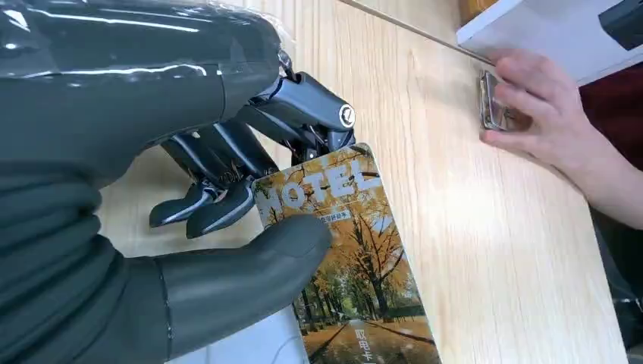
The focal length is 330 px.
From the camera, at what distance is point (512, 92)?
300 millimetres

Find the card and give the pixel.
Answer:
(356, 266)

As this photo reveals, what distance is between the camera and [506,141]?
0.316 metres

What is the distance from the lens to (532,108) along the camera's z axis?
296mm
